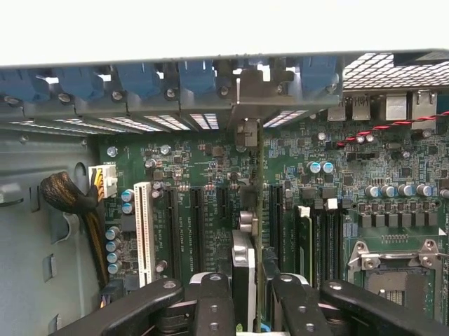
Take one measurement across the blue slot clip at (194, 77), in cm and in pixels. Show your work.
True size ≈ 1.2 cm
Edge pixels: (180, 77), (215, 77)
Size in the image = 215 - 180 = 35 px
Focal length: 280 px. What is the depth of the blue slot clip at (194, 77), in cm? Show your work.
Depth = focal length · true size / size in the image = 280 · 1.2 / 35 = 9.6 cm
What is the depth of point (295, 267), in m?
0.220
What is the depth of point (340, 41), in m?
0.065
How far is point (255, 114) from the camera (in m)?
0.127
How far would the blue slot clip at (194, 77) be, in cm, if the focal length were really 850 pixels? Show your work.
Depth = focal length · true size / size in the image = 850 · 1.2 / 35 = 29.1 cm
